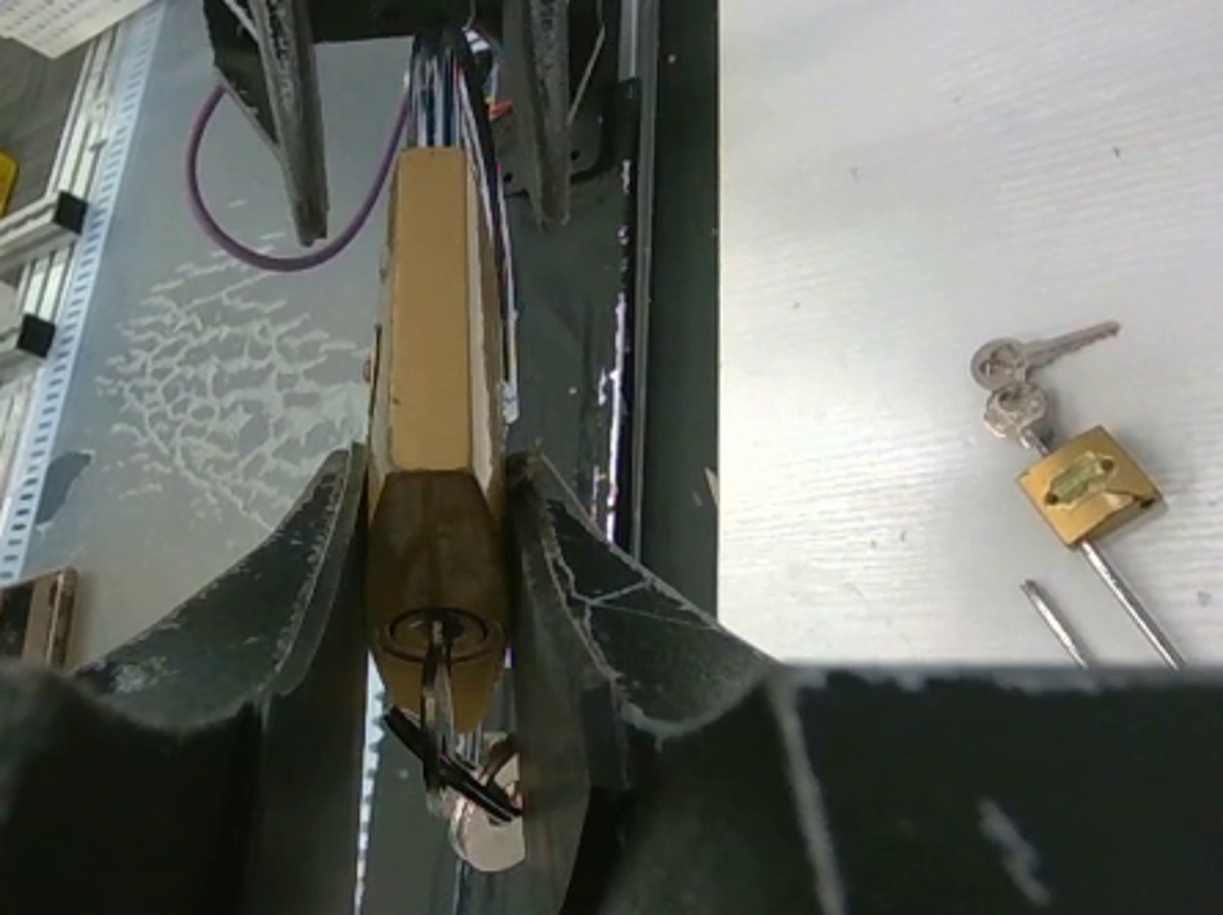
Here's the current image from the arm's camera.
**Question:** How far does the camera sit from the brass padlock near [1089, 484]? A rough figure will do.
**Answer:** 13 inches

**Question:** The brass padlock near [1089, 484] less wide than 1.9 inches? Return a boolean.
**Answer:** true

